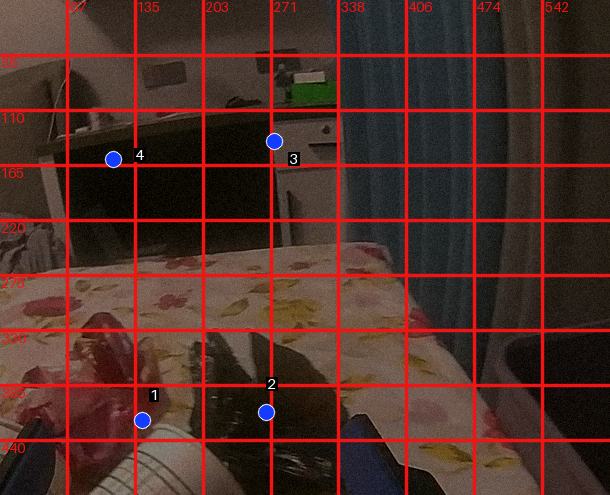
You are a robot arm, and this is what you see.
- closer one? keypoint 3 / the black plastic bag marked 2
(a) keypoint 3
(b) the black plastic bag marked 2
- b
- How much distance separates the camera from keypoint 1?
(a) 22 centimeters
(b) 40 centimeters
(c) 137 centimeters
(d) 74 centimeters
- a
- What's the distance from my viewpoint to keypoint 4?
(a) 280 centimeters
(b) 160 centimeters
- b
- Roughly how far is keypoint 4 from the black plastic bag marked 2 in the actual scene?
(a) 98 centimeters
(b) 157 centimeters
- b
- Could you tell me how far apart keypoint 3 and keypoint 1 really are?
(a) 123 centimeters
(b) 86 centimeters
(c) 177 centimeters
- a
